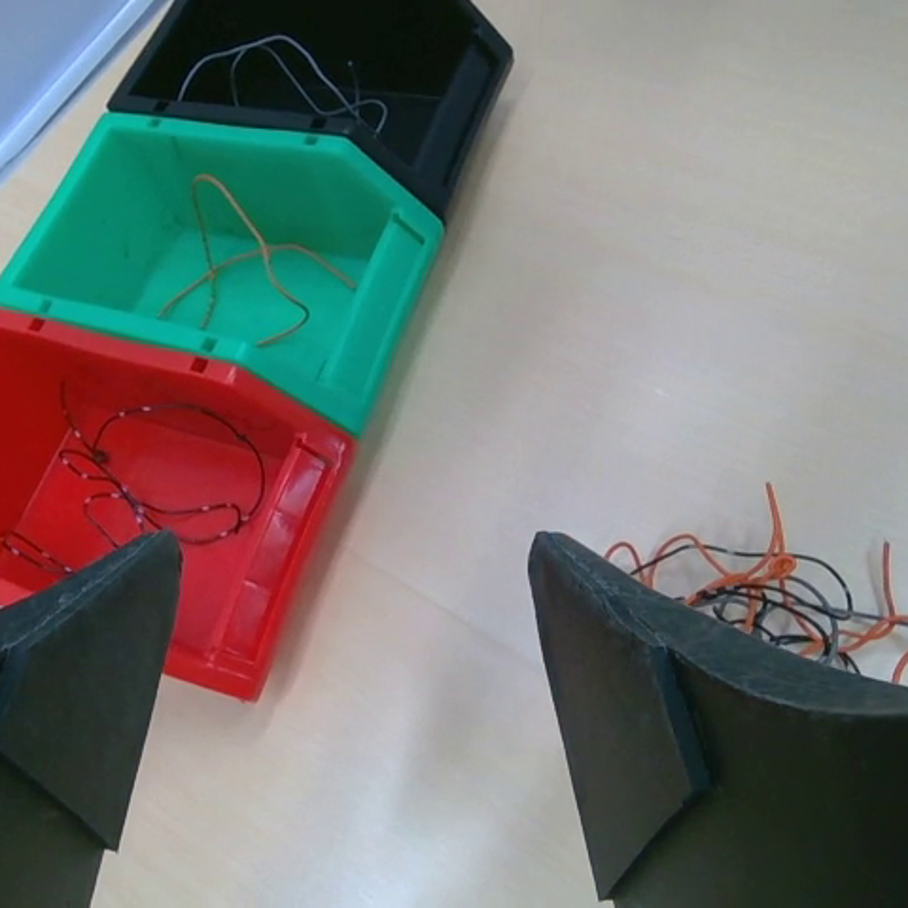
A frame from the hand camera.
Operator: How should I move, left or right, to get my gripper in line with the green bin at pixel (114,250)?
(A) left
(B) right
Robot: (A) left
Operator: Is the fingertip distance to the black bin at pixel (424,65) shorter than 500 mm?
(A) Yes
(B) No
Robot: (A) Yes
Operator: gripper pushed 600 mm where it points... still short of the green bin at pixel (114,250)?
(A) No
(B) Yes
Robot: (A) No
